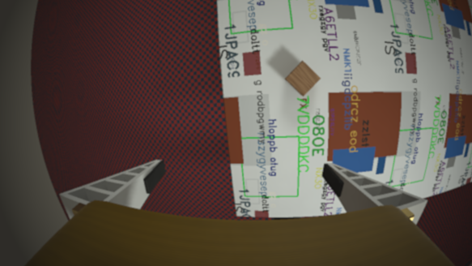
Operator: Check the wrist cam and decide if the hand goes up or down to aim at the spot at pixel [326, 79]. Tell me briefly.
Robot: The gripper should go up.
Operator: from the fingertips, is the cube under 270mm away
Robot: yes
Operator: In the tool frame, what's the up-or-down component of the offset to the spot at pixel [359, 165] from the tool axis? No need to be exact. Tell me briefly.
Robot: Move 96mm down.
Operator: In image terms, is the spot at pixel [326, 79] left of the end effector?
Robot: no
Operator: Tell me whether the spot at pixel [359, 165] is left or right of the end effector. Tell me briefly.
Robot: Confirmed: right.
